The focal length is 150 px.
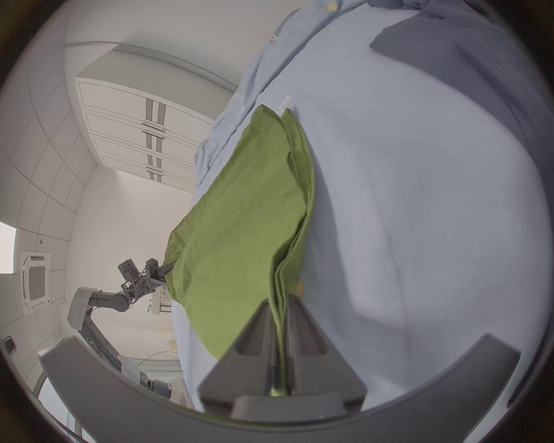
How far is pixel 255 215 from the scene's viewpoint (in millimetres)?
134

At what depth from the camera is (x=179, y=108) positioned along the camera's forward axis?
836 millimetres

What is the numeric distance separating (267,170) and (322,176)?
5.8 cm

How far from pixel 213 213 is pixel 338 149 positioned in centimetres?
16.7

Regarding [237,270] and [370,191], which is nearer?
[370,191]

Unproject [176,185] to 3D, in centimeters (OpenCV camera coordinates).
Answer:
(-153.4, -55.7, 200.3)

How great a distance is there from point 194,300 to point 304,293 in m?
0.194

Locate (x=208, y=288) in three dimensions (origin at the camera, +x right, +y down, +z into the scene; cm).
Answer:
(-9.0, 8.9, 17.7)

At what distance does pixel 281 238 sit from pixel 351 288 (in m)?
0.059

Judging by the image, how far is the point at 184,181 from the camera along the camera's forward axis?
1910 millimetres

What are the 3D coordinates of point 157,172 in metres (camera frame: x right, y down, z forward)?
(-1.622, -0.682, 1.653)

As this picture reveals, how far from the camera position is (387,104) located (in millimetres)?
68

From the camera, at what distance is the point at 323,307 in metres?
0.075

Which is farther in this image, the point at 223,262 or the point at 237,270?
the point at 223,262

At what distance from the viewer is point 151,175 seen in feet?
5.634

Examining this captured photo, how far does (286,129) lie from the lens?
0.138 m

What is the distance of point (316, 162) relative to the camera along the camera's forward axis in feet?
0.357

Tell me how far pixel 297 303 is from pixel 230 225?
0.115 m

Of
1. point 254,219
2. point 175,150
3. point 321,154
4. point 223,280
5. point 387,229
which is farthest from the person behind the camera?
point 175,150

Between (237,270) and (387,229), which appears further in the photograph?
(237,270)

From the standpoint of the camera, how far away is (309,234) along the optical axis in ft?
0.323

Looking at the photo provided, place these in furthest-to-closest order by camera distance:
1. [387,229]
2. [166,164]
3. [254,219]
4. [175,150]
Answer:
[166,164]
[175,150]
[254,219]
[387,229]

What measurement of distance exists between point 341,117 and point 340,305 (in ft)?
0.432
